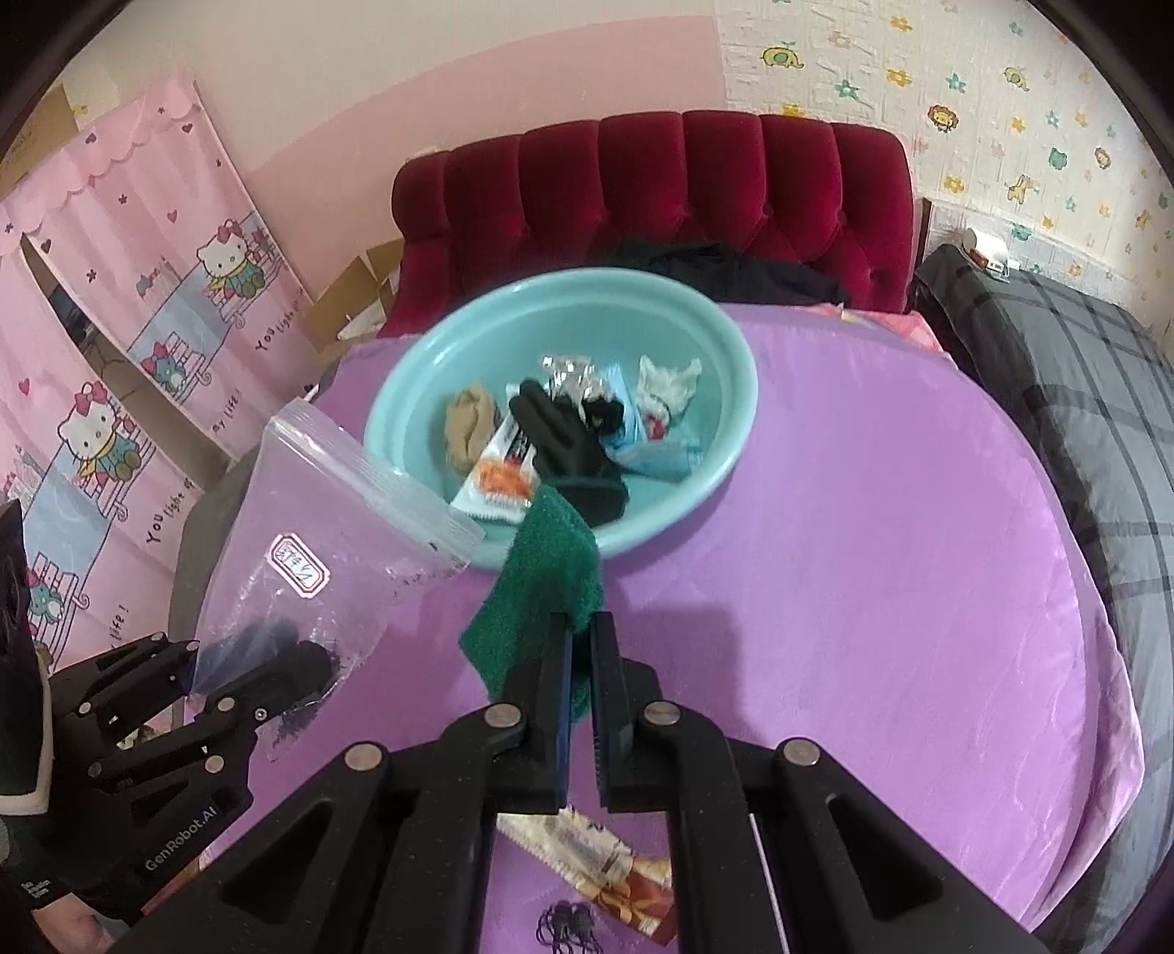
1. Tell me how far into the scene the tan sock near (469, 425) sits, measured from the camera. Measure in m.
0.327 meters.
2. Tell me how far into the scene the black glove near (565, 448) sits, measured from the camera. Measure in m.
0.313 meters.
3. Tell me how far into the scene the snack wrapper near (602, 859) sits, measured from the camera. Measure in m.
0.186 meters.
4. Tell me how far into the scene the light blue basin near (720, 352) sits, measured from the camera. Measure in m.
0.285 meters.
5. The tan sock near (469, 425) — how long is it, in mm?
62 millimeters.
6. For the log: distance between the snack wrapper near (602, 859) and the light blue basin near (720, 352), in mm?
320 millimeters.
